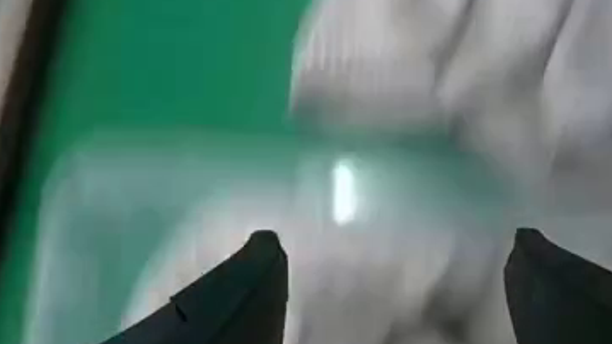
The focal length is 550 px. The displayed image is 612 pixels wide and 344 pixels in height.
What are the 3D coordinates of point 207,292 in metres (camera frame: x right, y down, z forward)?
(-0.014, 0.017, 0.079)

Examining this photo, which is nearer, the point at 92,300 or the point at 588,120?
the point at 588,120

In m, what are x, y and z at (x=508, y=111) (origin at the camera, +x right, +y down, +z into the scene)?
(0.103, -0.031, 0.274)

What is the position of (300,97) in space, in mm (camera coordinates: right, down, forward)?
(-3, -45, 335)

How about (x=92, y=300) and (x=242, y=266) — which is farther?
(x=92, y=300)

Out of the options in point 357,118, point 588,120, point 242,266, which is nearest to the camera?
point 242,266

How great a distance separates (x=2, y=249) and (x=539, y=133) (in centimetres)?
35.4

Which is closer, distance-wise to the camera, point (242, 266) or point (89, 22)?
point (242, 266)

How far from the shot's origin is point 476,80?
279mm

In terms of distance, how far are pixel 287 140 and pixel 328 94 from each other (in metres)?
0.039

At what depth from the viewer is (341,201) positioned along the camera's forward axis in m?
0.331

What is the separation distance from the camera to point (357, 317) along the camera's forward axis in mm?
324

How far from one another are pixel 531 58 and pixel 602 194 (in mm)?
80

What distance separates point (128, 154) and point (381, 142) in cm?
16.6

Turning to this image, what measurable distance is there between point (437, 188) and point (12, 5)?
1.001ft

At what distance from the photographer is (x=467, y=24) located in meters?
0.283

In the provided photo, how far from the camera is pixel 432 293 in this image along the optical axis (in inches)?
12.37

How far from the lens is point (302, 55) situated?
325 mm

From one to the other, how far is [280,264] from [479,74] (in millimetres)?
219

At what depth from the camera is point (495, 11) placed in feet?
0.931

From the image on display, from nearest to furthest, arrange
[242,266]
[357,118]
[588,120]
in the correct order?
[242,266] < [588,120] < [357,118]

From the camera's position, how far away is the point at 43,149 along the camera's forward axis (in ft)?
1.267

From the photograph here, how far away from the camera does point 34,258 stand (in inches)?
15.17
